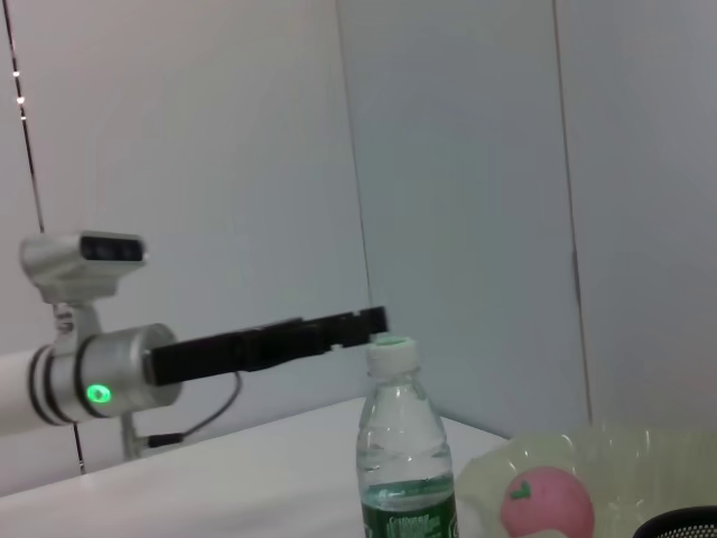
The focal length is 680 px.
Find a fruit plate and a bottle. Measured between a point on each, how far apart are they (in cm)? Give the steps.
Fruit plate: at (639, 473), depth ~ 53.8 cm
Bottle: at (404, 471), depth ~ 41.3 cm
Offset across the image ~ 19.4 cm
Depth offset = 53.8 - 41.3 = 12.5 cm
Straight-line distance = sqrt(offset across the image**2 + depth offset**2) = sqrt(19.4**2 + 12.5**2) = 23.1 cm
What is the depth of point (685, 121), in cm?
49.8
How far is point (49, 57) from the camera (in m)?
0.753
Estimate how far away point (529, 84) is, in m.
0.627
